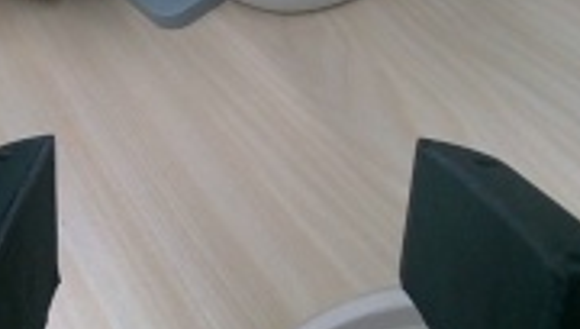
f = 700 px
(1) please estimate depth for the point at column 327, row 130
Answer in millimetres.
Solution: 295 millimeters.
(2) Estimate the distance from the camera to the point at column 439, row 201. Answer in millimetres.
Solution: 99 millimeters.
(3) Where along the depth axis is the point at column 552, row 304, counting from the camera in millimetres?
Solution: 76 millimeters.
(4) Give me the range from the camera to the point at column 401, row 75. Answer in millimetres.
Solution: 309 millimeters.
(5) Between the point at column 346, row 11 and the point at column 452, row 227, which is further from where the shot was taken?
Solution: The point at column 346, row 11.
(6) Can you estimate how far the point at column 185, row 243 is from the point at column 452, row 227 in millimetres?
Solution: 187 millimeters.
